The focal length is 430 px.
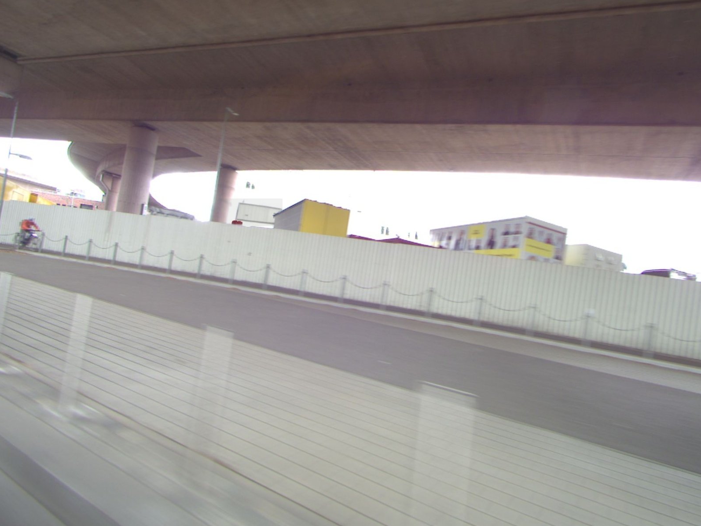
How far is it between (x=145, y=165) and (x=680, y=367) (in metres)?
34.5

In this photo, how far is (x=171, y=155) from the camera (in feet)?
146

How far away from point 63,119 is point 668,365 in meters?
44.4

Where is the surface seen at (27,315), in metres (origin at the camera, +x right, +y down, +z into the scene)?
(-5.44, 0.87, 7.63)

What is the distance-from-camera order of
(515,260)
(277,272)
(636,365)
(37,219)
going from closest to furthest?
(636,365) < (515,260) < (277,272) < (37,219)

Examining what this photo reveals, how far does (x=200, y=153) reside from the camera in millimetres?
39455

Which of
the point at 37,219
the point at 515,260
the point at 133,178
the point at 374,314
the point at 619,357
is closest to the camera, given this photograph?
the point at 619,357

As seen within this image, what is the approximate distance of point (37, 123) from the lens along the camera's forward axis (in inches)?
1620

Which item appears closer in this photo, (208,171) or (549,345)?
(549,345)

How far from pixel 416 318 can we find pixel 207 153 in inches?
1237

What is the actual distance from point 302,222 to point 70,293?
1271 cm

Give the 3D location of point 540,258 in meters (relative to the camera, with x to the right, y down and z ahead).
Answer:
(7.97, -0.19, 17.81)

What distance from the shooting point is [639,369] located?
9668mm

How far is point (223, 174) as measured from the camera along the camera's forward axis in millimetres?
41516

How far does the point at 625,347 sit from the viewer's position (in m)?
14.6

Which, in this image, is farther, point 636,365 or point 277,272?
point 277,272

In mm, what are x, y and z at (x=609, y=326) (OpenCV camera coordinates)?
(9193, 2169, 14856)

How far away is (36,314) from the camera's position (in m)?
7.82

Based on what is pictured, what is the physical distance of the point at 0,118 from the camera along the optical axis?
4248 cm

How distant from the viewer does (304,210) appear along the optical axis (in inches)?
873

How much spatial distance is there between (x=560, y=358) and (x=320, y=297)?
9736 millimetres

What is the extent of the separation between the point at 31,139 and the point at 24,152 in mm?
35582

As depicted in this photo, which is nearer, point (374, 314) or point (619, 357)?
point (619, 357)
